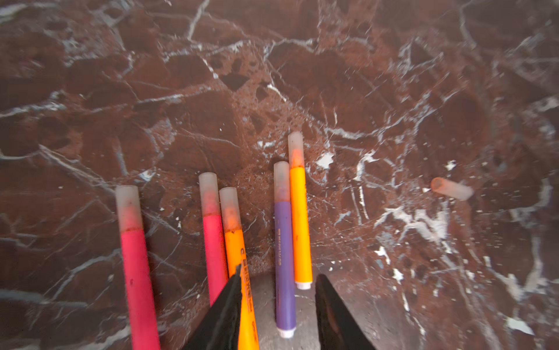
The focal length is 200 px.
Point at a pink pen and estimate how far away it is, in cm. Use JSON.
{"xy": [132, 239], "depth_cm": 15.1}
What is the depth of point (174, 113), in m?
0.198
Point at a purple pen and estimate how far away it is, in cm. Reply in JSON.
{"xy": [286, 322], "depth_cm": 15.2}
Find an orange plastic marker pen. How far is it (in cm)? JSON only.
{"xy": [300, 215], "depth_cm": 17.6}
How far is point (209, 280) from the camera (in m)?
0.153
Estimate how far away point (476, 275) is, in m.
0.200
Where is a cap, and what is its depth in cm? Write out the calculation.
Location: (228, 193)
Opposite edges: (227, 187), (232, 230)
Size in the image = sqrt((232 - 227)**2 + (230 - 187)**2) = 43 px
True size ~ 3.5 cm
Depth = focal length * true size / size in the image = 200 * 3.5 / 43 = 16.3 cm
